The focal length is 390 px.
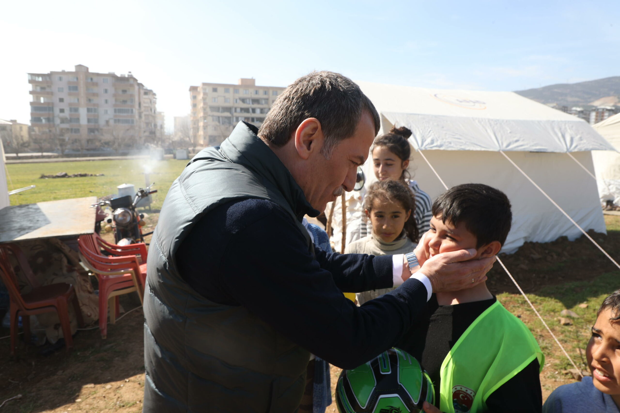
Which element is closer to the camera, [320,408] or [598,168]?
[320,408]

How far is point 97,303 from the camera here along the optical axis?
17.4ft

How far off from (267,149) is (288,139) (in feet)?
0.38

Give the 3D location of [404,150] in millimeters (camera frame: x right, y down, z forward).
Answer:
(1004, -597, 4191)

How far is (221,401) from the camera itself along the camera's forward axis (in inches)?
49.9

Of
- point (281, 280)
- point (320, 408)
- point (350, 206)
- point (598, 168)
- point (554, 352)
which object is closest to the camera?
point (281, 280)

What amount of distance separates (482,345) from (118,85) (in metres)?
88.7

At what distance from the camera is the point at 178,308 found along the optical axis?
123cm

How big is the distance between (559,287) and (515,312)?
1.62m

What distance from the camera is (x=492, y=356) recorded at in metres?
1.57

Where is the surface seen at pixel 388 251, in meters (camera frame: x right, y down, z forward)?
(0.65, 0.37, 3.29)

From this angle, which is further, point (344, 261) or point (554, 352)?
point (554, 352)

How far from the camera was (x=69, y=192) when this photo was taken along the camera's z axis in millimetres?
18766

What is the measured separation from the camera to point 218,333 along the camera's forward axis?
3.87 ft

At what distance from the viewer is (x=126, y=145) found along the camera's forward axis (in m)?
62.1

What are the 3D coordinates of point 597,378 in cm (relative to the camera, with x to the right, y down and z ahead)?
(116, 70, 160)

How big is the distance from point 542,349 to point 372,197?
10.0ft

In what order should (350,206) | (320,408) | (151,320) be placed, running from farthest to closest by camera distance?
(350,206) > (320,408) > (151,320)

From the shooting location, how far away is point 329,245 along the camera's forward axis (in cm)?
305

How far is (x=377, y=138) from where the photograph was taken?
181 inches

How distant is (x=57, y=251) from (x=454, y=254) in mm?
5374

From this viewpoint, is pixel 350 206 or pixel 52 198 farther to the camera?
pixel 52 198

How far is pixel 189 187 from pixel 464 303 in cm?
129
